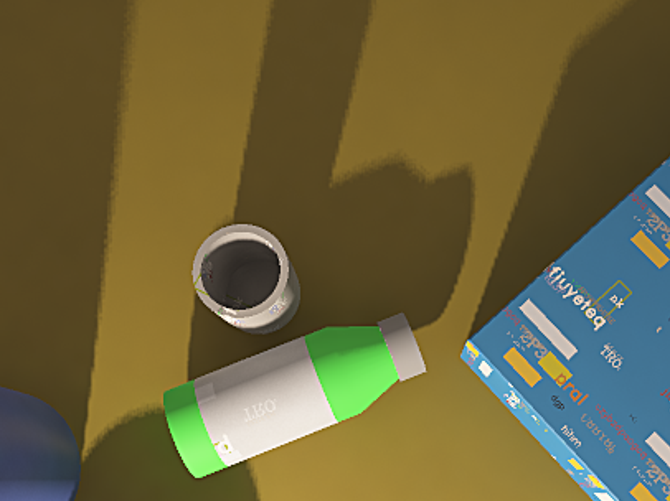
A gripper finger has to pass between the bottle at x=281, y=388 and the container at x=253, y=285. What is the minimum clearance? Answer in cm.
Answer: 1
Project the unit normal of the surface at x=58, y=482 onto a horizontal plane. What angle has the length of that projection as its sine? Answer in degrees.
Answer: 89
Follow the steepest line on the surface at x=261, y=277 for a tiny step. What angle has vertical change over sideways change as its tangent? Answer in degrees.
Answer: 0
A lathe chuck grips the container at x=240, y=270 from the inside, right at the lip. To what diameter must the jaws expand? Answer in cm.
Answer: 4
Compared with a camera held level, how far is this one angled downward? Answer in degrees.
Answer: 76
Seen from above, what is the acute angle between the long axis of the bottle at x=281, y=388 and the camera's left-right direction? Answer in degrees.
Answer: 21
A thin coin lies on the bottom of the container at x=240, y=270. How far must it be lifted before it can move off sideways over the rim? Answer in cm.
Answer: 5
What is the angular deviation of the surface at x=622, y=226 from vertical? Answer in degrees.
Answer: 90
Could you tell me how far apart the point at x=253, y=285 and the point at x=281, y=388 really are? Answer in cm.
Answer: 7
